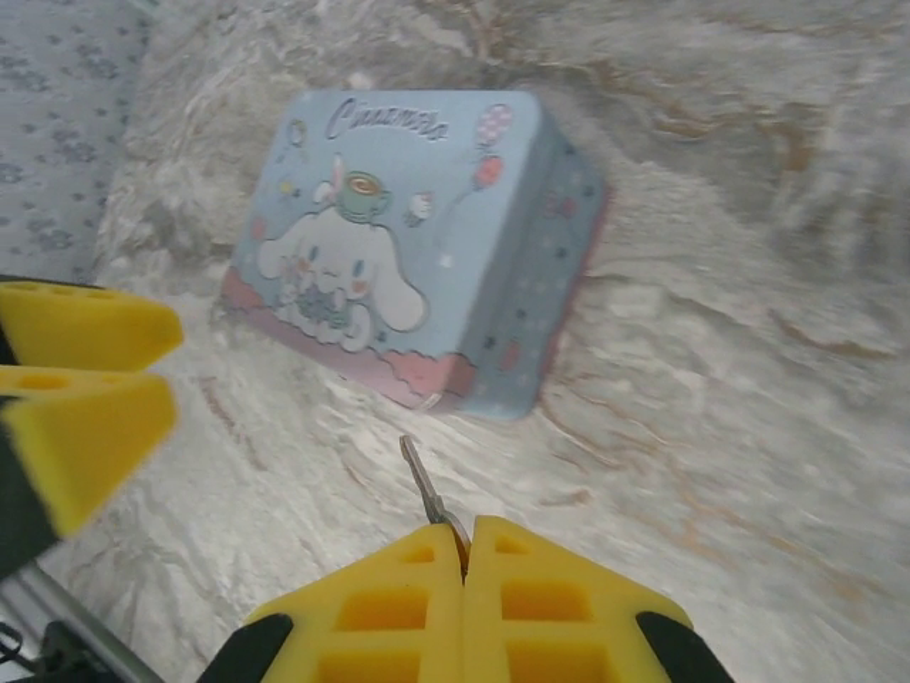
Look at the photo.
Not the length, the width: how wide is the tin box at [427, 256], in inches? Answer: 5.0 inches
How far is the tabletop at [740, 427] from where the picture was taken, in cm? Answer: 20.9 centimeters
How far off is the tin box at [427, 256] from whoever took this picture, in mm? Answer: 221 millimeters
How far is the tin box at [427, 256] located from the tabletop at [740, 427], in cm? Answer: 13.7 centimeters
